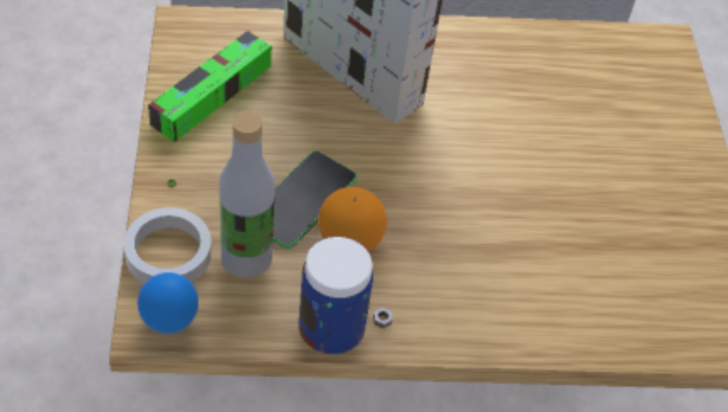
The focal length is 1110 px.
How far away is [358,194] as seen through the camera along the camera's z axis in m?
1.275

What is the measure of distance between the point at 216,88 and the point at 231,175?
0.279 m

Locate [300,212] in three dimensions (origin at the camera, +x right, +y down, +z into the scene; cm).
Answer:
(-7.7, 0.8, 133.2)

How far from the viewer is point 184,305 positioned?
1.181 meters

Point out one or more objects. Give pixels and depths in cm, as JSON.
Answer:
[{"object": "phone", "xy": [306, 195], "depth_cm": 134.9}, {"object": "jar", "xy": [335, 295], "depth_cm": 113.3}, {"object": "box", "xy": [209, 86], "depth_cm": 140.7}]

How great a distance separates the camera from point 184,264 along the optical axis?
125.1 centimetres

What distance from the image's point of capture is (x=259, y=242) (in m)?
1.231

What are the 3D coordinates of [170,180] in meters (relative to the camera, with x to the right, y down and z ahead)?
(-0.237, -0.031, 1.352)

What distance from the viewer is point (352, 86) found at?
147.1 cm

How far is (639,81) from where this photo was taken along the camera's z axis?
5.031ft

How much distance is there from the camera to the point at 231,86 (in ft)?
4.705

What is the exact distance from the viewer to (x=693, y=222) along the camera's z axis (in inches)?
54.53

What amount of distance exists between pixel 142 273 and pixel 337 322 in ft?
0.784
